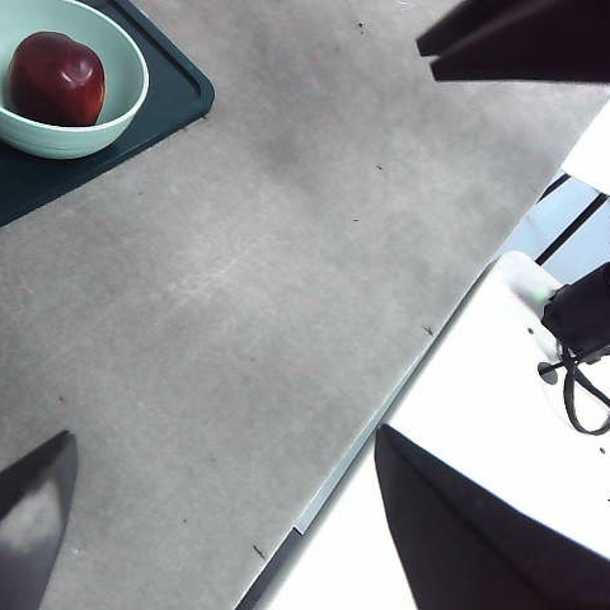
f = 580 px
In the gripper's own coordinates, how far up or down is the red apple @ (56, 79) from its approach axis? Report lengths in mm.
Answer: up 77 millimetres
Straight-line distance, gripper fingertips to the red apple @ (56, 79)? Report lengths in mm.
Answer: 314 millimetres
